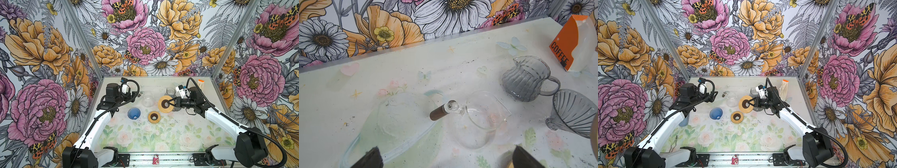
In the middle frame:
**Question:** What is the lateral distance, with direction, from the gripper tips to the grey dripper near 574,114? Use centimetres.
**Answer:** About 32.1 centimetres right.

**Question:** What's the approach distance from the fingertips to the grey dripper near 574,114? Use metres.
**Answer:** Approximately 0.199 metres.

